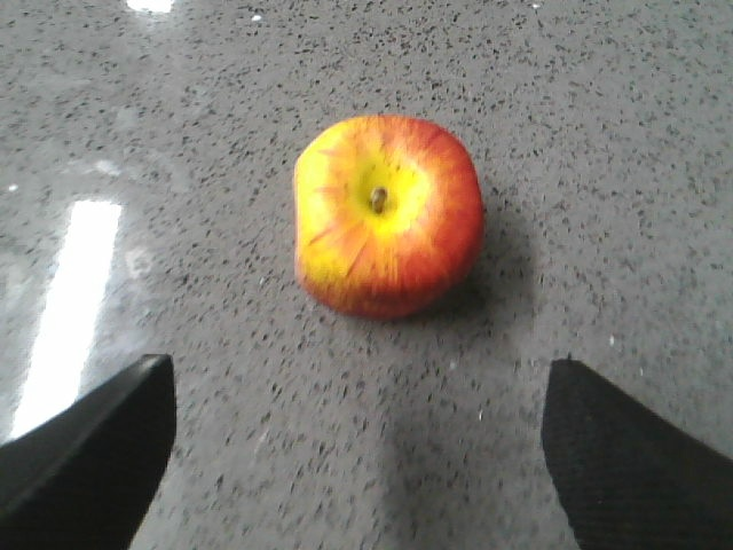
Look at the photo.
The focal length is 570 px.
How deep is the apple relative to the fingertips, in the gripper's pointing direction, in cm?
7.9 cm
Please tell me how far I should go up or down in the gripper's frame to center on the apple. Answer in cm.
up 1.9 cm
